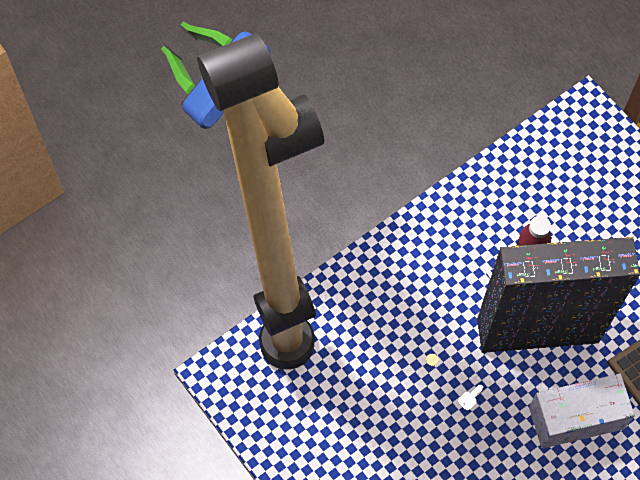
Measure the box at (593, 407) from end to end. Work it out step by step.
Real size ≈ 14.1 cm
Edge pixels: (533, 422), (628, 399)
Apparent size = √((628 - 533)² + (422 - 399)²) = 98 px
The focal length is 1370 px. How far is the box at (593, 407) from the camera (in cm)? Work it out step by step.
Distance = focal length · real size / apparent size = 1370 · 14.1 / 98 = 197.1 cm
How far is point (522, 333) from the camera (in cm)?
201.4
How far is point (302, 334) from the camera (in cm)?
203.6
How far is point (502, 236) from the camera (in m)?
2.162
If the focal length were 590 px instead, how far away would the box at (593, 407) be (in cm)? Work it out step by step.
Distance = focal length · real size / apparent size = 590 · 14.1 / 98 = 84.9 cm
